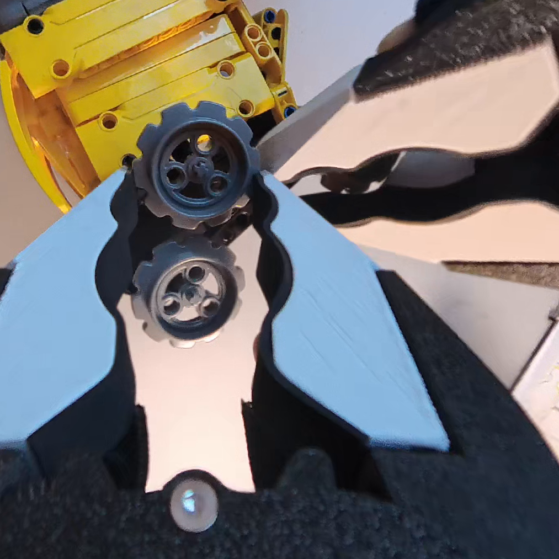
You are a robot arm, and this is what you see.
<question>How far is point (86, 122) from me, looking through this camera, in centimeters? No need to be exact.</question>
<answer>14 cm</answer>
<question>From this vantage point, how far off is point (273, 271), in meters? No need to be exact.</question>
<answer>0.11 m</answer>
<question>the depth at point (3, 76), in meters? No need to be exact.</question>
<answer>0.13 m</answer>
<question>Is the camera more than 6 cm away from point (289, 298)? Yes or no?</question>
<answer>yes</answer>
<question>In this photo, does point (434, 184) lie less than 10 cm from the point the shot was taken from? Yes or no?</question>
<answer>no</answer>
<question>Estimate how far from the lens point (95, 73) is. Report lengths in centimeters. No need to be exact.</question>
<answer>14 cm</answer>
